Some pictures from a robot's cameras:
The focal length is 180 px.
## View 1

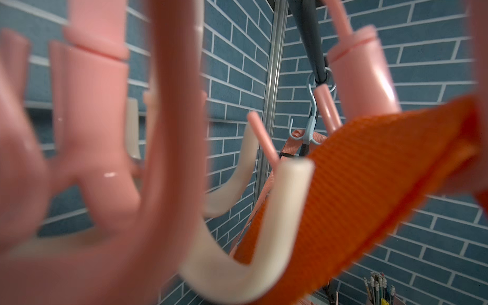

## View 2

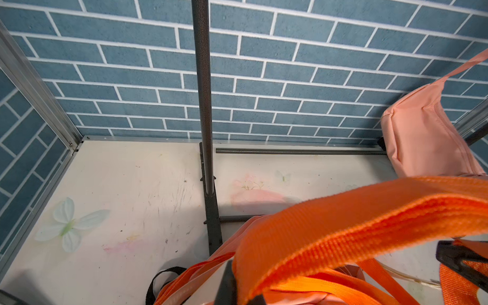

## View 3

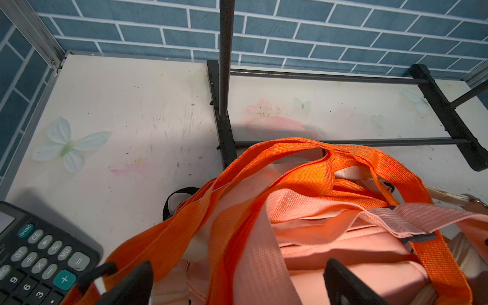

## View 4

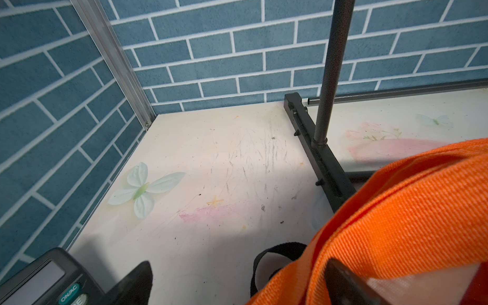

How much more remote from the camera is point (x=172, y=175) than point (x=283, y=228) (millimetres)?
81 millimeters
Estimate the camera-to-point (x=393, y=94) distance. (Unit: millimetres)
357 millimeters
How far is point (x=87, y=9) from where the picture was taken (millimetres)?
315 millimeters
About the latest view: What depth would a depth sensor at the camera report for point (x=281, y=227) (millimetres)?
197 millimeters
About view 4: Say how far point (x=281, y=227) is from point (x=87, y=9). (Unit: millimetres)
462 millimeters
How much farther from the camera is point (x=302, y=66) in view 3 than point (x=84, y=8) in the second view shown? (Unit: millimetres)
212 millimeters
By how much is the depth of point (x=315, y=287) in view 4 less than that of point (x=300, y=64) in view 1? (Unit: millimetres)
507 millimeters
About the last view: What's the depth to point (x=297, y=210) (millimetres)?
211 millimeters
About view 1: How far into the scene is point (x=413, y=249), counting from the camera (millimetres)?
483 millimeters
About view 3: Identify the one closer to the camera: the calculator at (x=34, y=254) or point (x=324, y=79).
The calculator at (x=34, y=254)
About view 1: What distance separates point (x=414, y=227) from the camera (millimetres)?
480 millimeters
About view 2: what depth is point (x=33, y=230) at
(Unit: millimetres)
300 millimeters
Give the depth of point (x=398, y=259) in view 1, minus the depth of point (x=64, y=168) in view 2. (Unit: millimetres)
96 millimeters
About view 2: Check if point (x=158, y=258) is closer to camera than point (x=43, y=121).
Yes
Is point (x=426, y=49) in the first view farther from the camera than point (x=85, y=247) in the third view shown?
Yes
